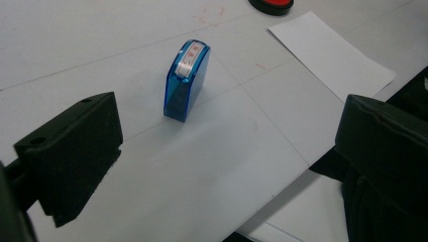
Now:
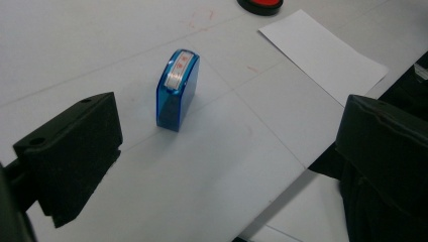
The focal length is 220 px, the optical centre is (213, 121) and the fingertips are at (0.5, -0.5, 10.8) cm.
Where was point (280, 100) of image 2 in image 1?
[286, 98]
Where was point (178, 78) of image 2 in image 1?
[188, 66]
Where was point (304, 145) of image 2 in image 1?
[308, 143]
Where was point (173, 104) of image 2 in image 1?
[181, 94]
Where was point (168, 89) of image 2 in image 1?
[178, 76]
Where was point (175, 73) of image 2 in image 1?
[186, 61]
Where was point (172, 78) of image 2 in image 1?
[182, 66]
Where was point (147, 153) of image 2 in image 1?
[153, 141]
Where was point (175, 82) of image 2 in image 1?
[185, 70]
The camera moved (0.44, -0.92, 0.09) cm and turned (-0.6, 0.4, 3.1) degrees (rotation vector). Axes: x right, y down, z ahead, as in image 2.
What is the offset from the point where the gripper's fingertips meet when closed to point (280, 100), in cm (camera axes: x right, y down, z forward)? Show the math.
Match in image 1: (286, 98)
Lens distortion: small
Corrected for the turn = (286, 98) rotated by (0.6, -0.4, -3.1) degrees = (283, 92)
Shift in y = 92 - 100 = -8 px, too small to triangulate
Depth ≈ 24.0 cm
Right of the camera = (x - centre x) × depth / focal length = (280 - 213) × 24.0 / 220 = 7.3 cm
Down from the camera = (y - centre y) × depth / focal length = (100 - 121) × 24.0 / 220 = -2.3 cm
From the fingertips = (right, down, depth) - fingertips = (7.3, -2.3, 24.0) - (0.5, -0.5, 10.8) = (6.8, -1.8, 13.2) cm
Between the fingers? no
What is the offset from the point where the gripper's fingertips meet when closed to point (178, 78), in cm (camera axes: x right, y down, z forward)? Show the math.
Match in image 1: (188, 66)
Lens distortion: small
Corrected for the turn = (188, 66) rotated by (0.6, -0.4, -3.1) degrees = (183, 65)
Shift in y = 65 - 78 = -13 px
Pixels from centre = 65 - 121 = -56 px
Depth = (focal length × move down - pixels from centre × move ahead) / shift = (220 × (-0.92) - (-56) × 0.09) / (-13) = (-202.4 - (-5.04)) / (-13) = -197.36 / (-13) = 15.2 cm
Right of the camera = (x - centre x) × depth / focal length = (178 - 213) × 15.2 / 220 = -2.4 cm
Down from the camera = (y - centre y) × depth / focal length = (78 - 121) × 15.2 / 220 = -3.0 cm
From the fingertips = (right, down, depth) - fingertips = (-2.4, -3.0, 15.2) - (0.5, -0.5, 10.8) = (-2.9, -2.5, 4.4) cm
Between the fingers? no
